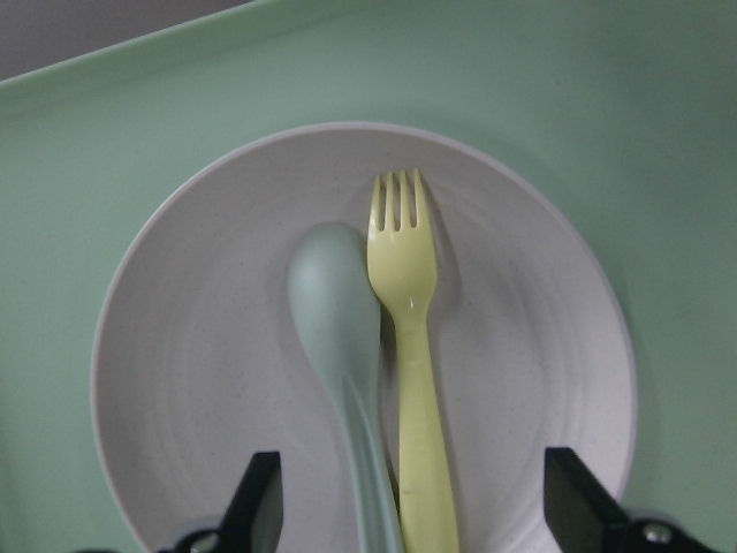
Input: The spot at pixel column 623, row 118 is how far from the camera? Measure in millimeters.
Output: About 206 millimeters
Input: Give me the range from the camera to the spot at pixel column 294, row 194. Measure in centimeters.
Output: About 20.6 centimeters
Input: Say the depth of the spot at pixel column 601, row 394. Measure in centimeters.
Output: About 19.2 centimeters
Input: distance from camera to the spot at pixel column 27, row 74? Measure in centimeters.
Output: About 22.8 centimeters
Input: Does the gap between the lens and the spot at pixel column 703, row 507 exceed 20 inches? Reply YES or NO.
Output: NO
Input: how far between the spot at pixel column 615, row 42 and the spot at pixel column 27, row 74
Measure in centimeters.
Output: About 24.3 centimeters
